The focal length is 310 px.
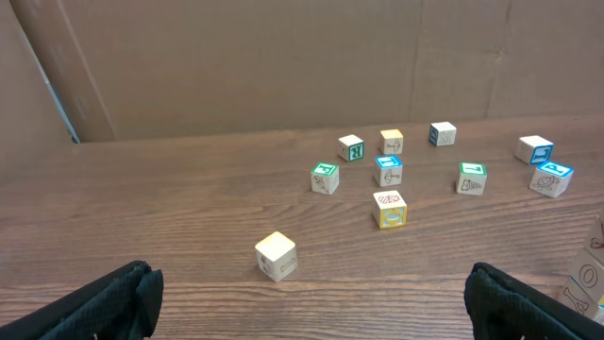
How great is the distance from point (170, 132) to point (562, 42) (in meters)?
0.768

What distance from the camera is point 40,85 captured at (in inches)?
24.98

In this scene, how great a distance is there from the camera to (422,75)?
0.567 meters

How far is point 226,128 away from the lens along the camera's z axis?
0.660 metres

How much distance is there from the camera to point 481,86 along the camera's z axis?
1.862ft

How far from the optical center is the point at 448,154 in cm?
49.0

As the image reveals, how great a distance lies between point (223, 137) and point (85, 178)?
0.250 meters

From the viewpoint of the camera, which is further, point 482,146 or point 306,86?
point 306,86

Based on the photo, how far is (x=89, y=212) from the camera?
1.417ft

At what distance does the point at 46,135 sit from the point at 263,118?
0.470 meters

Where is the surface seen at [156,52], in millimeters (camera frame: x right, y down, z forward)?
(-285, -231, 591)

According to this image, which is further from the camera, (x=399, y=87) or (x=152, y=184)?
(x=399, y=87)

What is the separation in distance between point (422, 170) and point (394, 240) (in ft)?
0.528

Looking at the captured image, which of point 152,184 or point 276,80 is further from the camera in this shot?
point 276,80

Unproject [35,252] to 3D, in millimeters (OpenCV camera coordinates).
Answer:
(-324, 98, 367)

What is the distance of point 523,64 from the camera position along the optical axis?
21.38 inches

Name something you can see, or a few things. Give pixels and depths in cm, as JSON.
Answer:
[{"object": "cardboard wall", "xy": [284, 66], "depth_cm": 58.2}]

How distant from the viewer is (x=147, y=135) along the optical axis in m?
0.688
